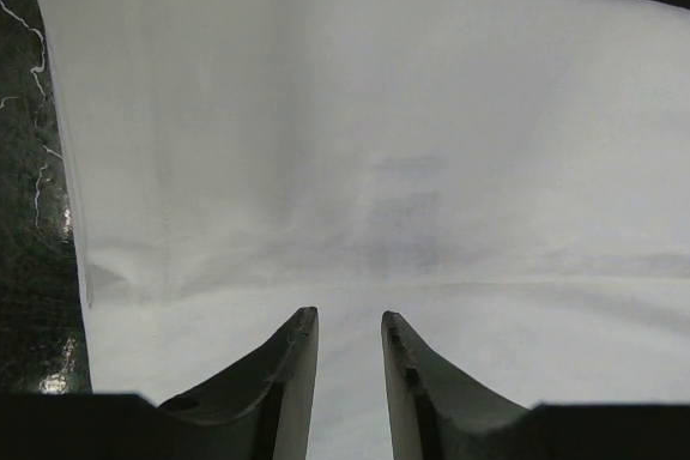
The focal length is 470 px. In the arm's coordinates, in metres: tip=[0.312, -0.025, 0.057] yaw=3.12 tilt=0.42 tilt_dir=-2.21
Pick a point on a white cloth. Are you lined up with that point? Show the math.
White cloth: at (488, 153)
Going straight down, the gripper lands at: (320, 249)
Gap right in the picture ≈ 0.067 m
Gap up in the picture ≈ 0.035 m
Picture right, in the arm's axes = (cos(yaw), sin(yaw)) = (cos(3.12), sin(3.12)) = (-1.000, 0.022)
Picture up, in the arm's axes = (-sin(yaw), cos(yaw)) = (-0.022, -1.000)
Move = gap right × picture right + gap up × picture up = 0.067 × (-1.000, 0.022) + 0.035 × (-0.022, -1.000) = (-0.068, -0.034) m
Goal = tip + move = (0.312, -0.025) + (-0.068, -0.034) = (0.244, -0.059) m
Distance to move = √((-0.068)² + (-0.034)²) = 0.076 m
Lined up (within 0.02 m)? 0.076 ≥ 0.02, so no
